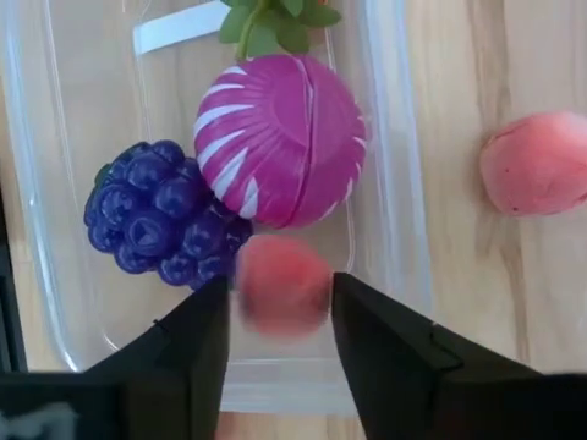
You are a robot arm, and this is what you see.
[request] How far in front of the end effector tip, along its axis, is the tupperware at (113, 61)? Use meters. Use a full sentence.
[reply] The tupperware at (113, 61) lies ahead of the gripper tips, along the gripper axis, by 0.095 m.
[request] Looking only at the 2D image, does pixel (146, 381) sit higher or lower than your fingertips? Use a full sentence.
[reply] Pixel (146, 381) is lower in the 2D image.
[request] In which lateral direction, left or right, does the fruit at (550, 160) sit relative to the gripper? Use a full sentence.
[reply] To line up with the fruit at (550, 160), the gripper must shift right.
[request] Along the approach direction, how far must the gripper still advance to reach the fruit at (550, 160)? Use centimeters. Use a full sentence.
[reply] The remaining forward travel before the fingers are even with the fruit at (550, 160) is 0.8 cm.
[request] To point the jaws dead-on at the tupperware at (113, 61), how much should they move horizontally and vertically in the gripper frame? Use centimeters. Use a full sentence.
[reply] Aligning the claw with the tupperware at (113, 61) in the end effector's frame takes 6.9 cm left and 6.1 cm up.
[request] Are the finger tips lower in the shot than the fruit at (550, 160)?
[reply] Yes.
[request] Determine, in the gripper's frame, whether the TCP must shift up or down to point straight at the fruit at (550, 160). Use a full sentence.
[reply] To aim directly at the fruit at (550, 160), the end effector must shift, in its own frame, up.
